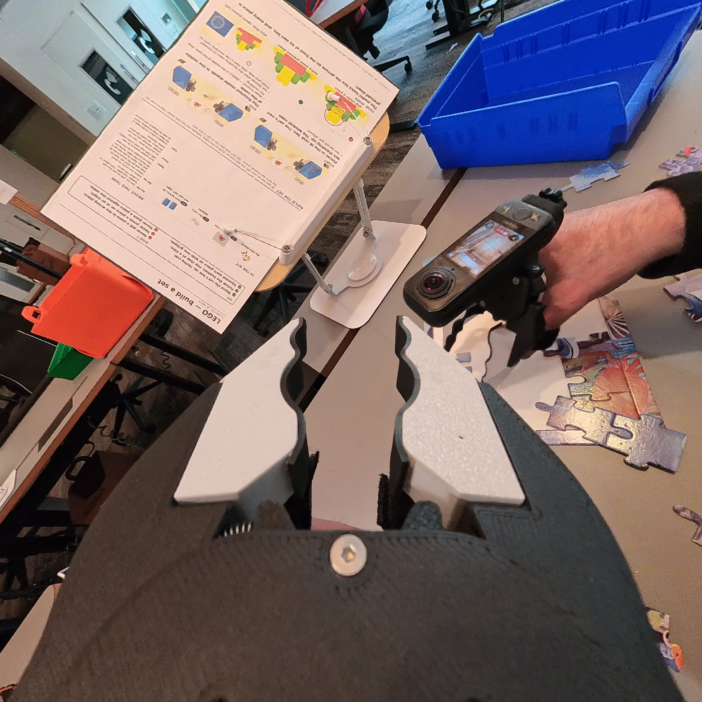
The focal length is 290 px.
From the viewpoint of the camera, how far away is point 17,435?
5.404 feet

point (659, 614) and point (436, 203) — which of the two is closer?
point (659, 614)

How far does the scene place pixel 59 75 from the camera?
4.46 m

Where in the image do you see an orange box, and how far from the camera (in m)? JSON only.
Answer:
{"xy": [91, 304], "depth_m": 1.263}

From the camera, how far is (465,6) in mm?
2208

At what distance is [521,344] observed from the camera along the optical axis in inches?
10.17

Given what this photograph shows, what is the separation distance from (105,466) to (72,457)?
492mm

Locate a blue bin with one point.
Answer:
[551,95]

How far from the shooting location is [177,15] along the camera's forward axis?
496.2cm

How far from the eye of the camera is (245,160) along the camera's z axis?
0.41 m

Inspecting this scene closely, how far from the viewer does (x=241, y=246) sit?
401 mm

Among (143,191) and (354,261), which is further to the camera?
(354,261)

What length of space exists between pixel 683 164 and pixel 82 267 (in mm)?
1711

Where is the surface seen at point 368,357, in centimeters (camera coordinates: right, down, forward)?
(2.8, 1.0, 46.8)

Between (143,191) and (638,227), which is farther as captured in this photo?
(143,191)

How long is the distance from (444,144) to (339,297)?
32.3cm

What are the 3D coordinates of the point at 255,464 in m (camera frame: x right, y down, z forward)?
(-0.022, 0.026, 0.068)

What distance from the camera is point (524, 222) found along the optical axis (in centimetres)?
20.7

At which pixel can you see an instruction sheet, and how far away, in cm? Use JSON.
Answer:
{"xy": [235, 144], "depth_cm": 40.5}

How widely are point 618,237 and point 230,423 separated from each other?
11.45 inches
